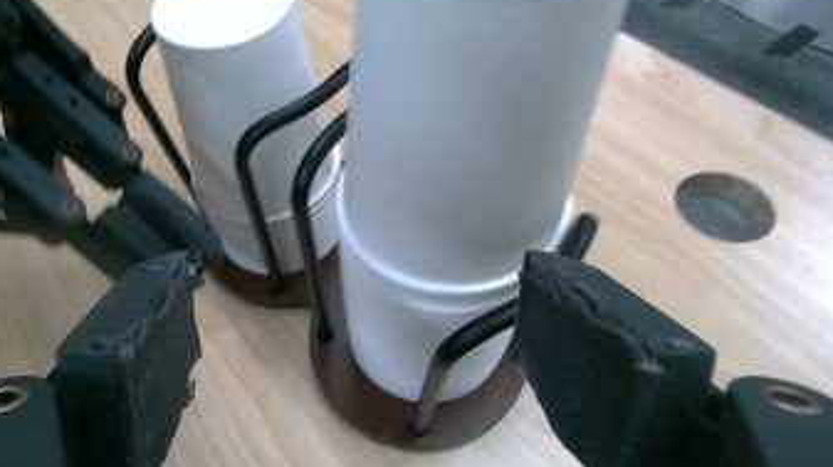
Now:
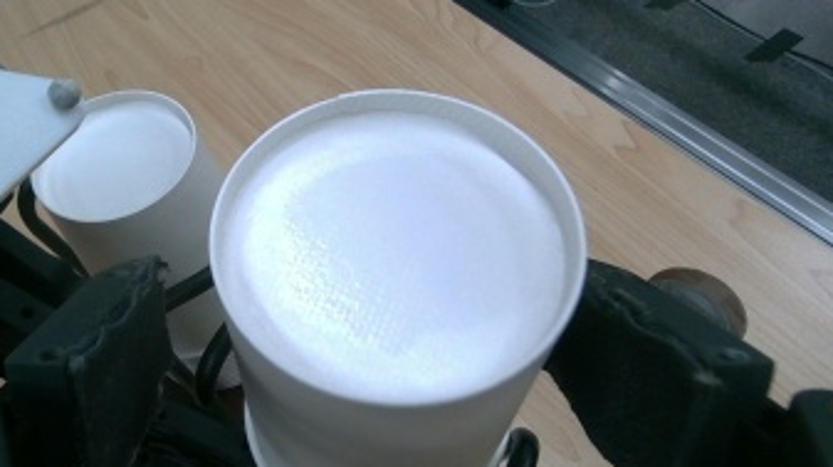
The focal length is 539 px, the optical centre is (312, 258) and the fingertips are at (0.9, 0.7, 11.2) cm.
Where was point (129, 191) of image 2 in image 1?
[233, 30]
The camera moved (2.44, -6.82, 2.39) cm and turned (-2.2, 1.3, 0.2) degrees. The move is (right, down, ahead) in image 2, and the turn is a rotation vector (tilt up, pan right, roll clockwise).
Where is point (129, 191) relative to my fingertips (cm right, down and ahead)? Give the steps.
Same point in image 1: (233, 30)
Lens distortion: small
With the camera's turn undone = (233, 30) rotated by (2.2, -1.3, -0.2) degrees = (218, 5)
Shift in y = 5 - 191 = -186 px
Pixels from centre = 5 - 258 = -253 px
Depth = (focal length * move down - pixels from centre * move ahead) / shift = (539 * (-6.82) - (-253) * 2.39) / (-186) = (-3675.98 - (-604.67)) / (-186) = -3071.31 / (-186) = 16.5 cm
Right of the camera = (x - centre x) * depth / focal length = (129 - 312) * 16.5 / 539 = -5.6 cm
Down from the camera = (y - centre y) * depth / focal length = (191 - 258) * 16.5 / 539 = -2.1 cm
Offset = (right, down, depth) - fingertips = (-5.6, -2.1, 16.5) - (0.9, 0.7, 11.2) = (-6.5, -2.8, 5.3) cm
Is that point where the fingertips would close? no
